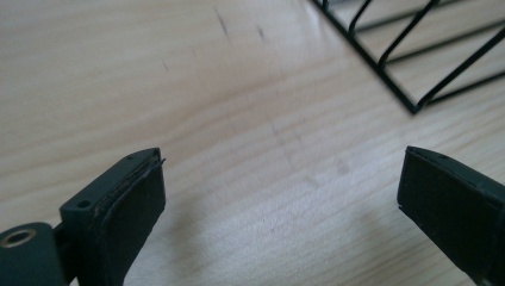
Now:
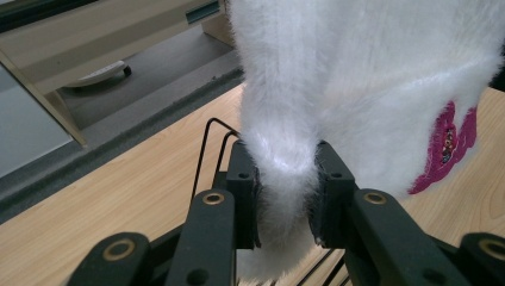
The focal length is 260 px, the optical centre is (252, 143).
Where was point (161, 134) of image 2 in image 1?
out of view
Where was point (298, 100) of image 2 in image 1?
out of view
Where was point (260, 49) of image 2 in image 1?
out of view
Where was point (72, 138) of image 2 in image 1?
out of view
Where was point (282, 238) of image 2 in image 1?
out of view
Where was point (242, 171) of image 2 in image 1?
on the gripper
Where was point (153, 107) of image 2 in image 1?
out of view
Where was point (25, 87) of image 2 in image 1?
out of view
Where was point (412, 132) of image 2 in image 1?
out of view
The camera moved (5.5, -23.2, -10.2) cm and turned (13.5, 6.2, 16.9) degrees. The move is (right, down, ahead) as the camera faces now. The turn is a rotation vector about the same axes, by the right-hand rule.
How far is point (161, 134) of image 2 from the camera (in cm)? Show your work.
Same point in image 1: out of view, so can't triangulate
Depth by eye ≈ 48.9 cm
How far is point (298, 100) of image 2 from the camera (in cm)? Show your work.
Same point in image 1: out of view, so can't triangulate
Depth by eye ≈ 7.9 cm
